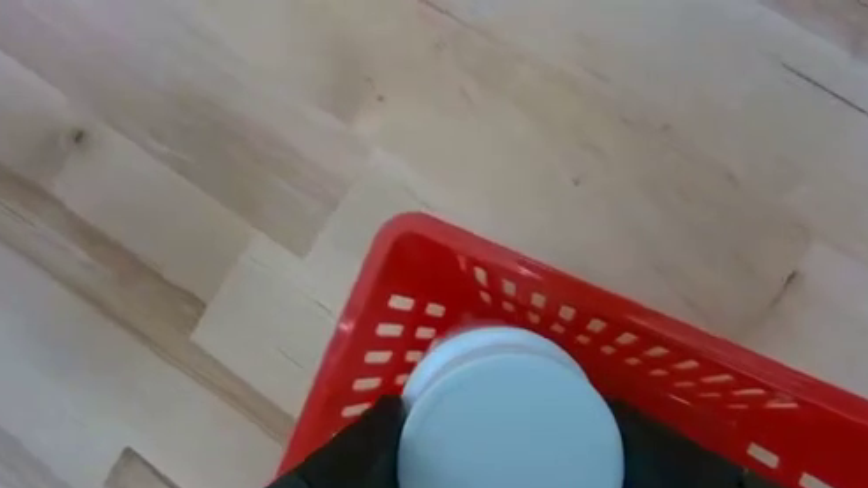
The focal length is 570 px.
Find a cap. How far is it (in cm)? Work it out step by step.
Location: (418, 439)
Endpoints: (398, 453), (622, 453)
Span in pixels = 622 - 398 = 224 px
Real span: about 3.4 cm
Depth = focal length * real span / span in pixels = 570 * 3.4 / 224 = 8.7 cm
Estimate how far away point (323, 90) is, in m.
0.182
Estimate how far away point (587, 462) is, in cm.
8.7
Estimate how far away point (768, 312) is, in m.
0.158
